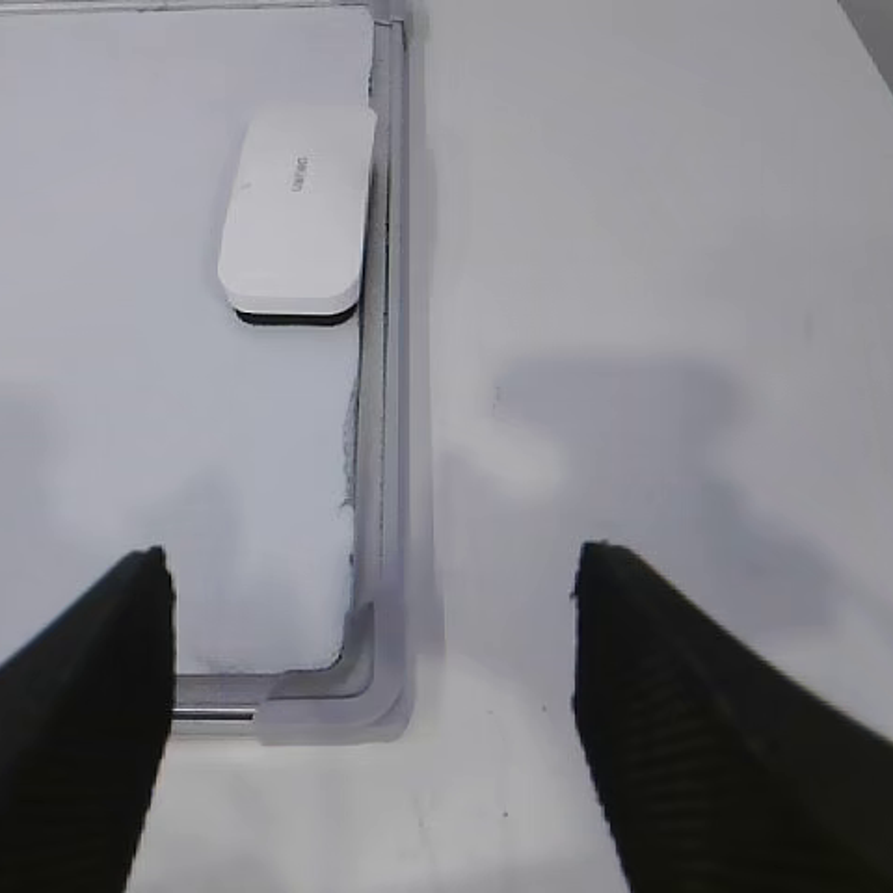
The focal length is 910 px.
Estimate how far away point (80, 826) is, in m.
0.086
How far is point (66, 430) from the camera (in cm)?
37.4
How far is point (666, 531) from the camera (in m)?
0.344
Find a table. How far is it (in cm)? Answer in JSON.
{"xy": [672, 281], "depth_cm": 42.0}
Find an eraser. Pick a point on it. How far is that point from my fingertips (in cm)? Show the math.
Where the fingertips would meet: pixel (369, 604), depth ≈ 12.1 cm
Eraser: pixel (298, 211), depth ≈ 40.2 cm
Forward = object depth - fingertip depth = 40.2 - 12.1 = 28.1 cm
Right of the fingertips ≈ -3.4 cm
Down from the fingertips ≈ -11.4 cm
Total distance = √(forward² + right² + down²) = √(28.1² + (-3.4)² + (-11.4)²) = 30.5 cm
